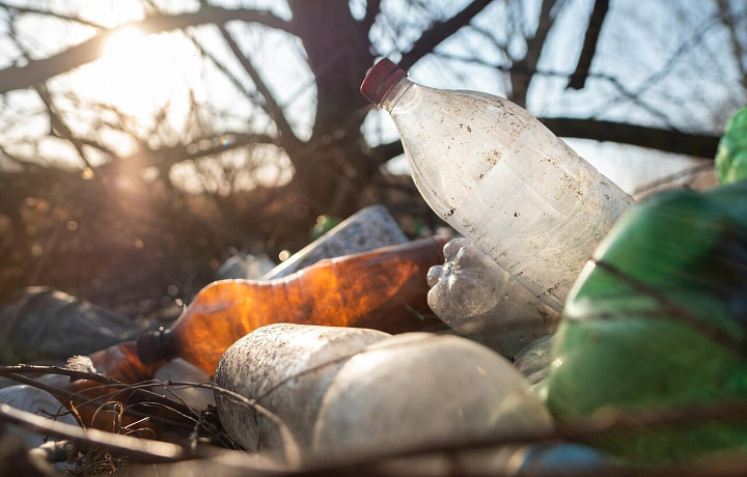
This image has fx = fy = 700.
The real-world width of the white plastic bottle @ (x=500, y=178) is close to four inches.
